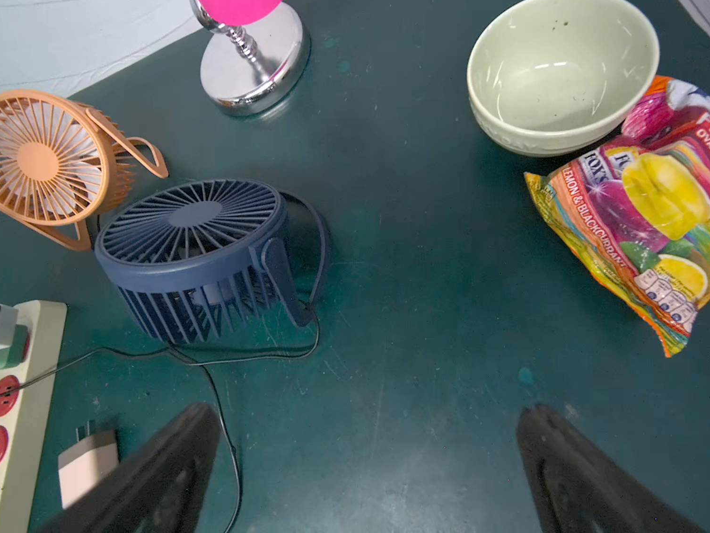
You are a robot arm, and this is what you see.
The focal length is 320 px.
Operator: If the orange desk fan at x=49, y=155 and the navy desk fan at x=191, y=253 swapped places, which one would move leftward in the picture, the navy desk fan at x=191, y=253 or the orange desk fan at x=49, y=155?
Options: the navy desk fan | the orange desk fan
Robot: the navy desk fan
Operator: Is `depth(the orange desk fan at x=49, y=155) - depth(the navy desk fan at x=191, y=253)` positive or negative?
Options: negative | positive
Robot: positive
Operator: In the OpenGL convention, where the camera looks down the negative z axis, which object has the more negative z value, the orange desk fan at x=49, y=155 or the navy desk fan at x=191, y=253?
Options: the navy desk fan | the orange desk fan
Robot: the orange desk fan
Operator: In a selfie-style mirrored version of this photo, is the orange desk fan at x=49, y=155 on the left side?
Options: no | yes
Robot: no
